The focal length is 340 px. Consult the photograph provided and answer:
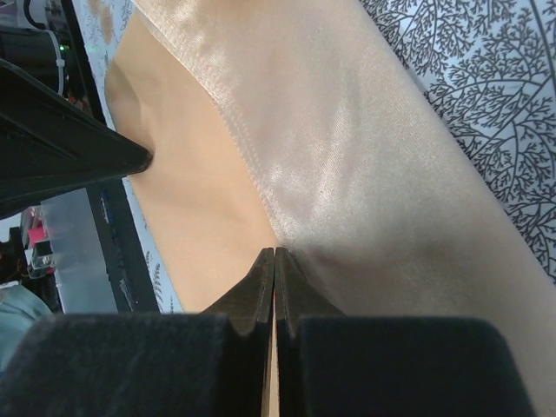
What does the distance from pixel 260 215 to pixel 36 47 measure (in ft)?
1.072

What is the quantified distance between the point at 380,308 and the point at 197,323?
10.1 cm

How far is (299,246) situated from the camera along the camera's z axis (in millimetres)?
140

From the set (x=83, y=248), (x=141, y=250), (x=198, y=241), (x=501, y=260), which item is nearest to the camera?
(x=501, y=260)

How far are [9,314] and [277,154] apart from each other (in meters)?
1.031

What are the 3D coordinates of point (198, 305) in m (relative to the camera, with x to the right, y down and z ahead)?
(-0.047, 0.055, 0.200)

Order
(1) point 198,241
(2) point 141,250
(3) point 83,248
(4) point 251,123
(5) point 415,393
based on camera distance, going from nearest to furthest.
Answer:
(5) point 415,393 < (4) point 251,123 < (1) point 198,241 < (2) point 141,250 < (3) point 83,248

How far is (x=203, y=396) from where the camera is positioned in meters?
0.030

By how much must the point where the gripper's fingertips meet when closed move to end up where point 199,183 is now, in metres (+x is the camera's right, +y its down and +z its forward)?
(-0.041, -0.034, 0.034)

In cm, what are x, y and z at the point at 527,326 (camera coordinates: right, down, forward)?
(6.7, 3.0, 9.0)

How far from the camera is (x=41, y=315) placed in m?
0.879

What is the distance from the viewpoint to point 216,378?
32 mm

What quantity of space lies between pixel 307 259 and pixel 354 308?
1.03 inches

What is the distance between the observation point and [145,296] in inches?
12.40

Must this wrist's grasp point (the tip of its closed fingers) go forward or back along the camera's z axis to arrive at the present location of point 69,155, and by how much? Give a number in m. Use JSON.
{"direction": "forward", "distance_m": 0.023}

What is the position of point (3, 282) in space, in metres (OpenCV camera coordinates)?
(-0.705, 0.180, 0.863)

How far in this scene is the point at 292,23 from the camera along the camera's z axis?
0.414 feet

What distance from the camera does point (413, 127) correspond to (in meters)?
0.104

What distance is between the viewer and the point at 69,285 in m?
0.607

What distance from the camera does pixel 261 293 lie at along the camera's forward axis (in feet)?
0.304

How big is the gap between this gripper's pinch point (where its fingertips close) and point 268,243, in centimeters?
0.8

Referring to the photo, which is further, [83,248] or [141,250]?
[83,248]

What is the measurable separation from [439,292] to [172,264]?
158mm

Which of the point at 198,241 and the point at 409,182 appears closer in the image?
the point at 409,182

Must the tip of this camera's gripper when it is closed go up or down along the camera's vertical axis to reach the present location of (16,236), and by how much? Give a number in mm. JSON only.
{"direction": "down", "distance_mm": 46}

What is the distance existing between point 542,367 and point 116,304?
39.8cm

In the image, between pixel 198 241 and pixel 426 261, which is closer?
pixel 426 261
